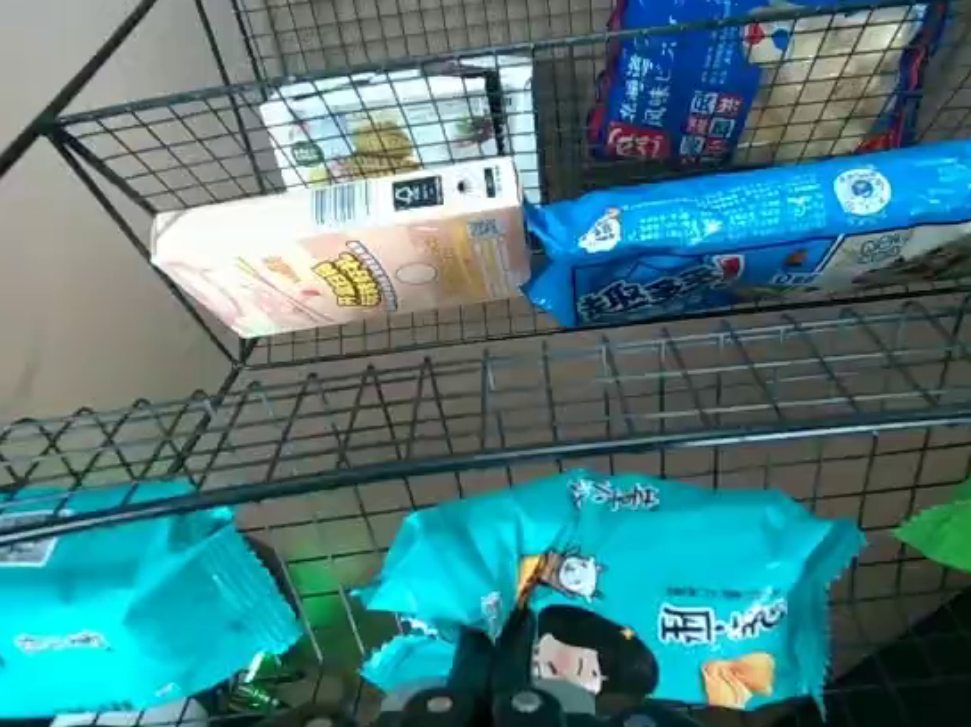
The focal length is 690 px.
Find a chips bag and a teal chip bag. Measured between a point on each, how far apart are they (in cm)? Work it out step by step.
Chips bag: at (670, 592), depth ≈ 14.8 cm
Teal chip bag: at (132, 615), depth ≈ 14.3 cm
Offset in the image plane ≈ 11.3 cm
Depth offset = 14.8 - 14.3 = 0.5 cm
Total distance = √(offset in the image plane² + depth offset²) = √(11.3² + 0.5²) = 11.3 cm
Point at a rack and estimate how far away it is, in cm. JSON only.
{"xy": [330, 473], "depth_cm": 12.1}
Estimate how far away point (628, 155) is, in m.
0.430
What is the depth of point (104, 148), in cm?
44.6
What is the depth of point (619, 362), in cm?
54.7
